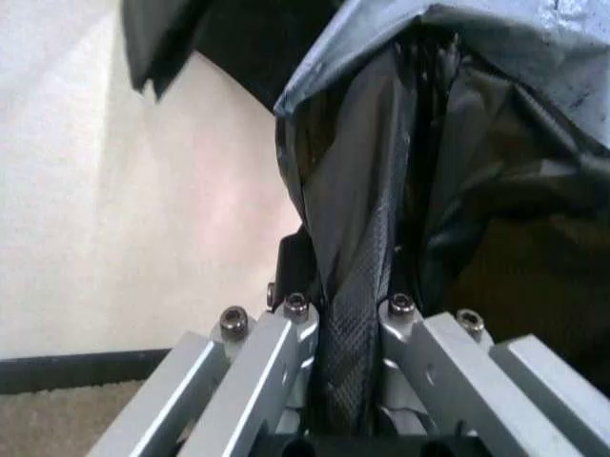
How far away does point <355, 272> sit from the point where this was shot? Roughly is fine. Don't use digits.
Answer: ninety-eight millimetres
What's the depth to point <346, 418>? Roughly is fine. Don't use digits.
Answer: eighty-eight millimetres
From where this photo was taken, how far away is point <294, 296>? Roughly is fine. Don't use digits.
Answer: ninety-six millimetres
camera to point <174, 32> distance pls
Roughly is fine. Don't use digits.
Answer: one hundred eighty-three millimetres
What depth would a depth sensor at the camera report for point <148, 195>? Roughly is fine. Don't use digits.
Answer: three hundred thirty millimetres
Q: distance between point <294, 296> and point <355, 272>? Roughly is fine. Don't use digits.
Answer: twenty millimetres
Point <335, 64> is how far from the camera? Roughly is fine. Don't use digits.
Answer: one hundred twenty-five millimetres
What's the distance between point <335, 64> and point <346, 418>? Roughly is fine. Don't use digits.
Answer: ninety-eight millimetres
